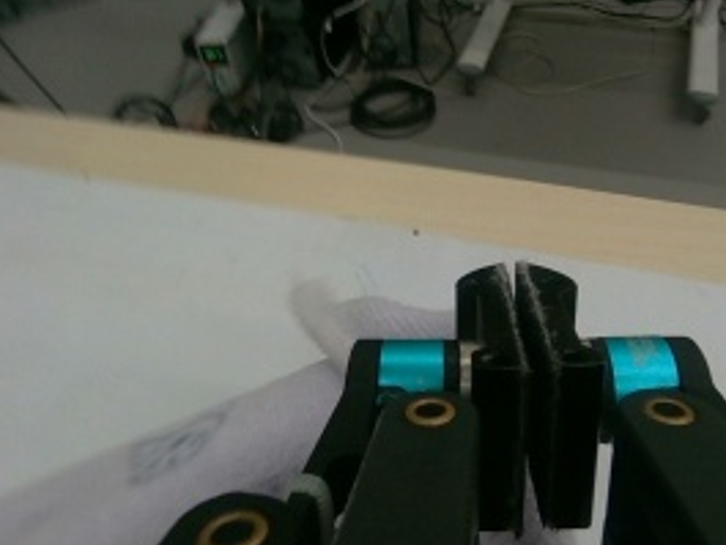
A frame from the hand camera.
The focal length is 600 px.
**Question:** is point (398, 130) further away than 60 centimetres from cam
**Answer:** yes

**Question:** Farther one, point (697, 61) or point (245, 362)? Reply in plain English.
**Answer:** Given point (697, 61) and point (245, 362), the farther one from the lens is point (697, 61).

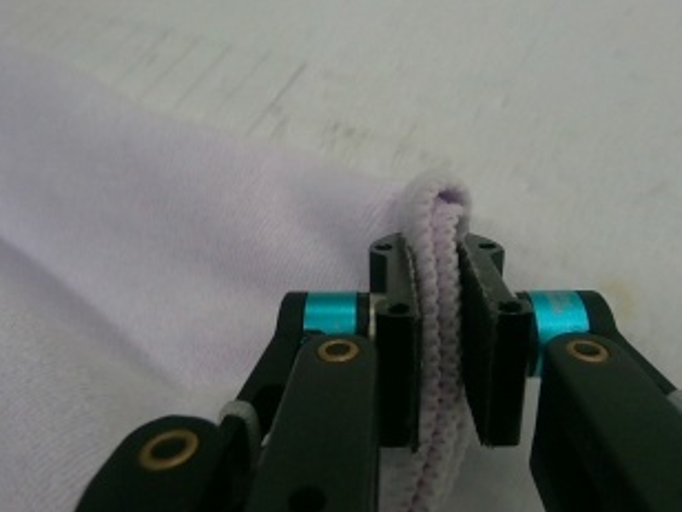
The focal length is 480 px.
**Question:** is point (153, 353) further away than 30 centimetres from cam
**Answer:** no

**Question:** Farther one, point (550, 18) or point (393, 258)? Reply in plain English.
**Answer:** Given point (550, 18) and point (393, 258), the farther one from the lens is point (550, 18).

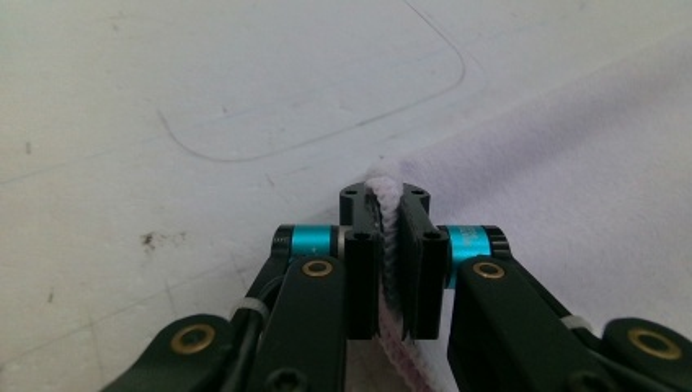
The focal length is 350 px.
**Question:** is point (660, 141) further away than 40 centimetres from cam
**Answer:** no

**Question:** Farther one, point (87, 324) or point (552, 89)? Reply in plain English.
**Answer:** Given point (87, 324) and point (552, 89), the farther one from the lens is point (552, 89).

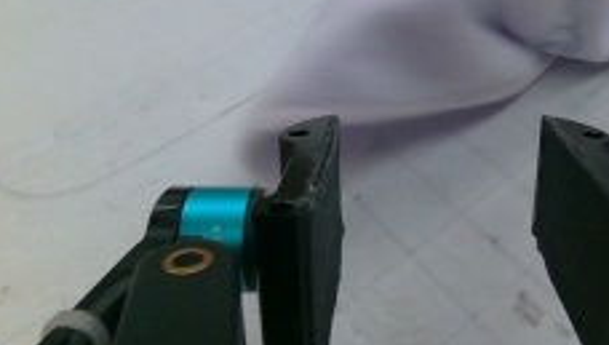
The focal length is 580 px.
**Question:** is point (231, 86) further away than 40 centimetres from cam
**Answer:** no

**Question:** Farther one, point (319, 314) or point (369, 231)? Reply in plain English.
**Answer:** Given point (319, 314) and point (369, 231), the farther one from the lens is point (369, 231).

